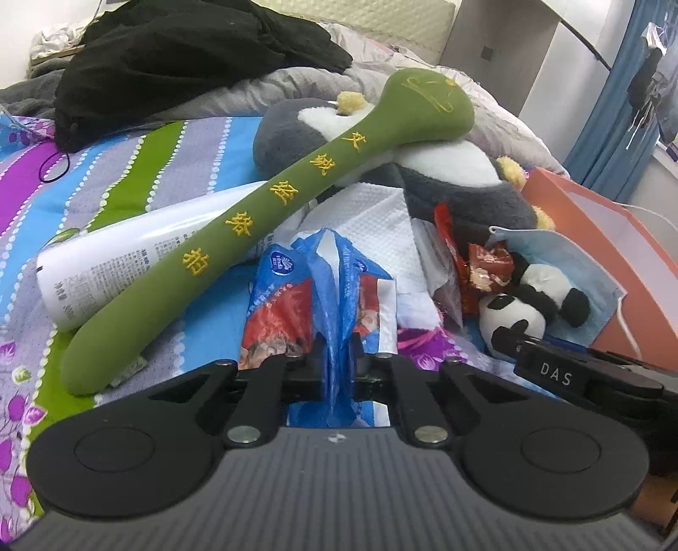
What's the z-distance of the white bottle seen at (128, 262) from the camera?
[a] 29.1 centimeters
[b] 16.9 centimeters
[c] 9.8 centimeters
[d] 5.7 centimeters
[b] 16.9 centimeters
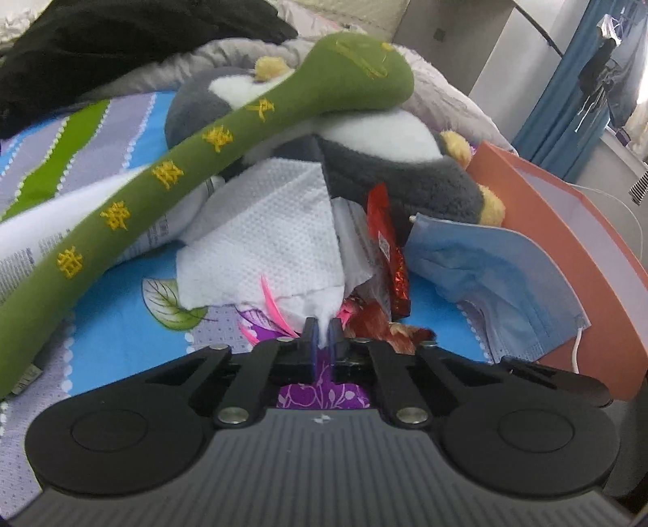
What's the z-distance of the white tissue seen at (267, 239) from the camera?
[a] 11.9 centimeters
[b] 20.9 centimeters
[b] 20.9 centimeters
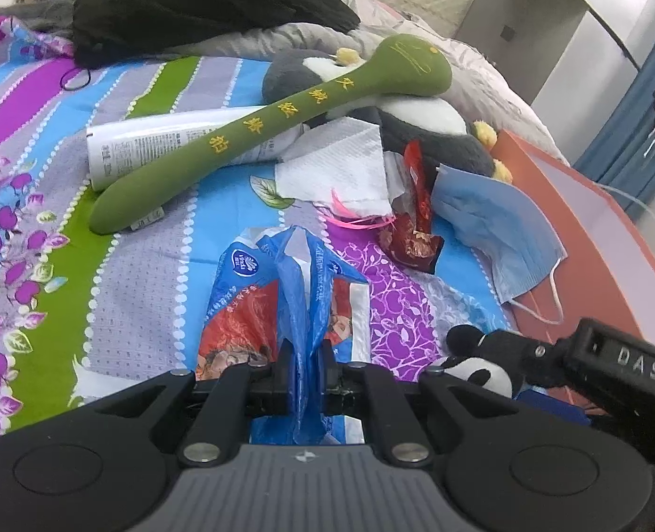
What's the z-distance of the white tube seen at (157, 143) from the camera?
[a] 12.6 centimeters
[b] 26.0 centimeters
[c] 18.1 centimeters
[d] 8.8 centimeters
[b] 26.0 centimeters
